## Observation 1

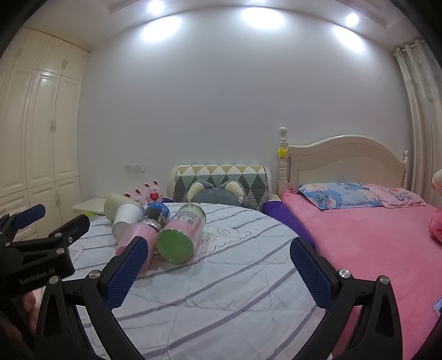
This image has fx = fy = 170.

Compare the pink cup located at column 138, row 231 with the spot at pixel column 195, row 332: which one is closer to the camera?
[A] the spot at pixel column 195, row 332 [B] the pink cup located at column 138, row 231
A
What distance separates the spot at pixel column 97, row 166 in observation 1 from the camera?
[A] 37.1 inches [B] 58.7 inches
B
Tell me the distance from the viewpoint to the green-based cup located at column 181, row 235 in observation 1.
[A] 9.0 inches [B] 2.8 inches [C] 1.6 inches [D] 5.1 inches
A
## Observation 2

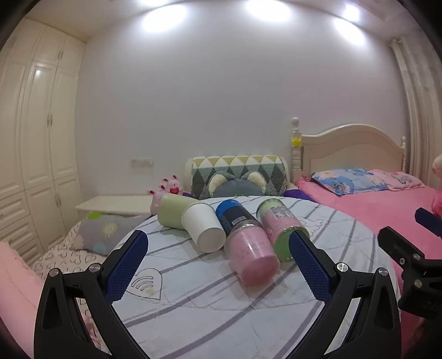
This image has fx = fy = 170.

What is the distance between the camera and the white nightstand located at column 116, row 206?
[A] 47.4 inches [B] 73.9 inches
A
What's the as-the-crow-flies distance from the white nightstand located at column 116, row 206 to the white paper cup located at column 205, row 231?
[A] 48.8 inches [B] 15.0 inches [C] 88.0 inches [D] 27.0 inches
A
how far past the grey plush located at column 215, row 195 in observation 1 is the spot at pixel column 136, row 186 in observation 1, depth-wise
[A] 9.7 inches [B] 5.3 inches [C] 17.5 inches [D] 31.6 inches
C
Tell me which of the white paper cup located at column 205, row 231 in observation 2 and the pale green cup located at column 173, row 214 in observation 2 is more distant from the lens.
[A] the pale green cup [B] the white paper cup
A
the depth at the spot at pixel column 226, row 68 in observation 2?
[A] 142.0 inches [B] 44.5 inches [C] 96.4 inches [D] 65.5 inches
B
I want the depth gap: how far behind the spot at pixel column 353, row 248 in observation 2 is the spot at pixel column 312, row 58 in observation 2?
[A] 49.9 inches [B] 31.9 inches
B
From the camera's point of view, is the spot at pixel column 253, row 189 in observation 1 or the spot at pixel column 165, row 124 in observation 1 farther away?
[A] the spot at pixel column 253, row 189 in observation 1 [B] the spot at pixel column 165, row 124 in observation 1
B
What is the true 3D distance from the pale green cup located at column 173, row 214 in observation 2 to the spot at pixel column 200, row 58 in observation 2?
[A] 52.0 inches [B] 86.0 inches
A
